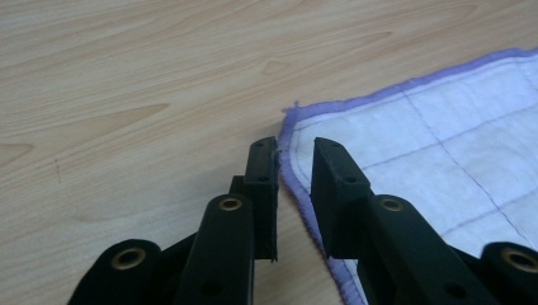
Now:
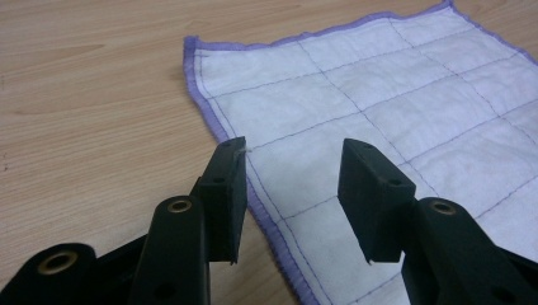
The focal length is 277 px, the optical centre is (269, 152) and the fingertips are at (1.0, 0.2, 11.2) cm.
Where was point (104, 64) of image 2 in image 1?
[174, 134]
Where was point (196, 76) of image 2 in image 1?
[290, 154]
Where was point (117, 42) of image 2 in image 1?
[183, 98]
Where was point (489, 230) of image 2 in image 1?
out of view
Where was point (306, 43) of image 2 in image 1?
[415, 96]
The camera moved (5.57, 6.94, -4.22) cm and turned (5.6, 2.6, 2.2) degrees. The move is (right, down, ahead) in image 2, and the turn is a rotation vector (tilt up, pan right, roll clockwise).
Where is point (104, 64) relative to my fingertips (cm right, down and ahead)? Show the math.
In image 1: (174, 134)
Lens distortion: small
Corrected for the turn = (174, 134) rotated by (-5.6, -2.6, -2.2) degrees = (160, 165)
Shift in y = 165 − 64 = 101 px
Pixels from centre = 165 − 152 = 13 px
Depth = (focal length × move down − pixels from centre × move ahead) ÷ shift = (277 × 6.94 − 13 × (-4.22)) ÷ 101 = (1922.38 − (-54.86)) ÷ 101 = 1977.24 ÷ 101 = 19.6 cm
Right of the camera = (x − centre x) × depth ÷ focal length = (104 − 269) × 19.6 ÷ 277 = -11.7 cm
Down from the camera = (y − centre y) × depth ÷ focal length = (64 − 152) × 19.6 ÷ 277 = -6.2 cm
From the fingertips = (right, down, depth) − fingertips = (-11.7, -6.2, 19.6) − (1.0, 0.2, 11.2) = (-12.7, -6.4, 8.4) cm
Between the fingers? no
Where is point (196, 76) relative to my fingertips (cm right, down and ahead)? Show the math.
In image 1: (290, 154)
Lens distortion: small
Corrected for the turn = (290, 154) rotated by (-5.6, -2.6, -2.2) degrees = (278, 181)
Shift in y = 181 − 76 = 105 px
Pixels from centre = 181 − 152 = 29 px
Depth = (focal length × move down − pixels from centre × move ahead) ÷ shift = (277 × 6.94 − 29 × (-4.22)) ÷ 105 = (1922.38 − (-122.38)) ÷ 105 = 2044.76 ÷ 105 = 19.5 cm
Right of the camera = (x − centre x) × depth ÷ focal length = (196 − 269) × 19.5 ÷ 277 = -5.1 cm
Down from the camera = (y − centre y) × depth ÷ focal length = (76 − 152) × 19.5 ÷ 277 = -5.4 cm
From the fingertips = (right, down, depth) − fingertips = (-5.1, -5.4, 19.5) − (1.0, 0.2, 11.2) = (-6.1, -5.6, 8.3) cm
Between the fingers? no
